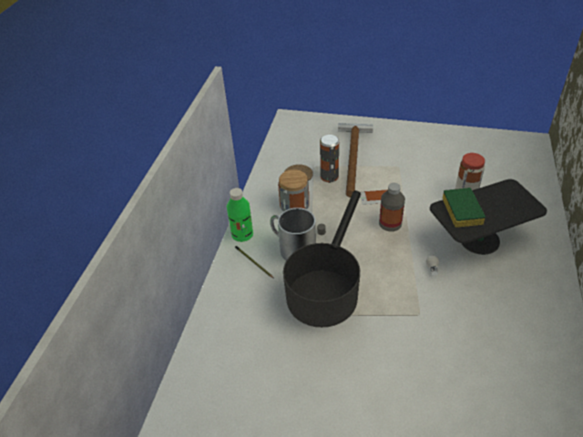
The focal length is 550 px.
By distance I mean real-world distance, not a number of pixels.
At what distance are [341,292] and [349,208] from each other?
204 mm

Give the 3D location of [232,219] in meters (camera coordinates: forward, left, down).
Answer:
(1.373, 0.144, 0.003)

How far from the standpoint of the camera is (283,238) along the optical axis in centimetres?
131.3

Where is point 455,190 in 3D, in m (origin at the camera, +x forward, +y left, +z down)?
(1.318, -0.395, -0.067)

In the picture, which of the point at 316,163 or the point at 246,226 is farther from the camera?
the point at 316,163

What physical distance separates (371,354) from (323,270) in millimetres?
249

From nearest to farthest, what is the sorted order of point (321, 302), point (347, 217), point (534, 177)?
point (321, 302), point (347, 217), point (534, 177)

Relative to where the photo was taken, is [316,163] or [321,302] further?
[316,163]

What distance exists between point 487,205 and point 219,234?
1.00m

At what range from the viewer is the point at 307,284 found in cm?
130.1

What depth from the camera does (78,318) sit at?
1159mm

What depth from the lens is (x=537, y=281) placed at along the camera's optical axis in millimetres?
1280

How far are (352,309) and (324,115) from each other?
31.98 inches

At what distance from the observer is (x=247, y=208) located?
1361 millimetres

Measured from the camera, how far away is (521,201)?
131.7 cm

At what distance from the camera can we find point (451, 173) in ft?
5.19

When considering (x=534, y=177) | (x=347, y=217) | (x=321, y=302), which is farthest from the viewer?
(x=534, y=177)

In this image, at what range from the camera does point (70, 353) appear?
1145 millimetres

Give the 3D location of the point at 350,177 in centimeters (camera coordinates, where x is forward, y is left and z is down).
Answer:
(154.6, -16.5, -11.6)

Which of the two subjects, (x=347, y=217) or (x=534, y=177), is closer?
(x=347, y=217)

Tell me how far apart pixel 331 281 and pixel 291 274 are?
0.10 m

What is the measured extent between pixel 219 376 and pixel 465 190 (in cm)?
71.0

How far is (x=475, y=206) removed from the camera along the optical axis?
127.5 cm
